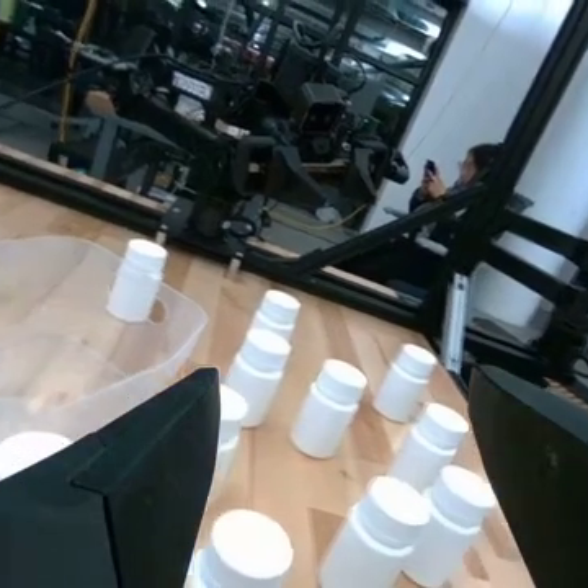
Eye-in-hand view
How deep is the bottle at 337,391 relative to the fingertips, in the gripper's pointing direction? 10.1 in
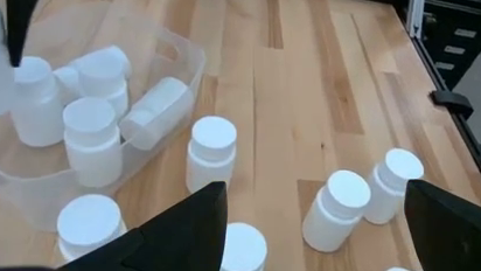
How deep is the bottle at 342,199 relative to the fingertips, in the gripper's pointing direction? 6.1 in
